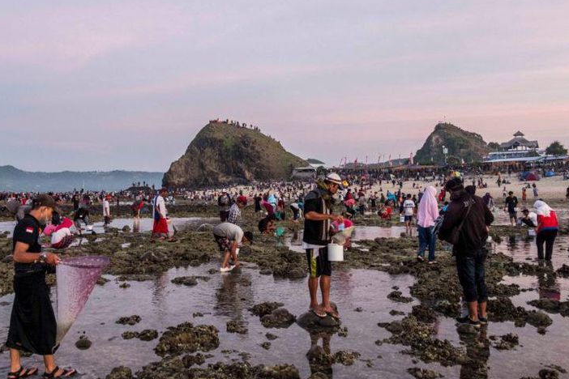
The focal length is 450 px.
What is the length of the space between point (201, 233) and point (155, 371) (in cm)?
1707

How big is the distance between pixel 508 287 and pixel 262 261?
22.8ft

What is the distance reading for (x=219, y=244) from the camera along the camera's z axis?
12161 millimetres

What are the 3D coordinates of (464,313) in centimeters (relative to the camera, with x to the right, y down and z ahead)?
(321, 222, 797)

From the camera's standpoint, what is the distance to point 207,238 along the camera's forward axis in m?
20.1

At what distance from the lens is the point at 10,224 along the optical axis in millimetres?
34479

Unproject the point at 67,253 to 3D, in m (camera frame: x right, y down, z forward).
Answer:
(-7.46, 2.19, 15.41)

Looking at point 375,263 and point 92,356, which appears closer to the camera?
point 92,356

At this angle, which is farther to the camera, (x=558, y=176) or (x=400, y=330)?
(x=558, y=176)

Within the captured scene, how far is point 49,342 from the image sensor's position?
5.38 meters

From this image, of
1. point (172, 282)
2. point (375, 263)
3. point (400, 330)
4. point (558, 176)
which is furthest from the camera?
point (558, 176)

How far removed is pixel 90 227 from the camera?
22751 millimetres

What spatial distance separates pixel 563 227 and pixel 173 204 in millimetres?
48994

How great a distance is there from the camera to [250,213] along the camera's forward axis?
40172 mm

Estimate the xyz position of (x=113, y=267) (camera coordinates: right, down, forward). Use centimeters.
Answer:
(-492, 226, 1291)

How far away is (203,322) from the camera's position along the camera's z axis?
769 cm

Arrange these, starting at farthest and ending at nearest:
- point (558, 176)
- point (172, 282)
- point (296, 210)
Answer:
point (558, 176) > point (296, 210) > point (172, 282)

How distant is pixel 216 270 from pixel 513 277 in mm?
7649

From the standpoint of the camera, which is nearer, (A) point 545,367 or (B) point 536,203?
(A) point 545,367

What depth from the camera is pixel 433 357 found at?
5.92 meters

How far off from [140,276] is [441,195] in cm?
813

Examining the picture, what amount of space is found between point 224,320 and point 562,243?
48.6 ft

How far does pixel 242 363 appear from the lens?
5.82 metres
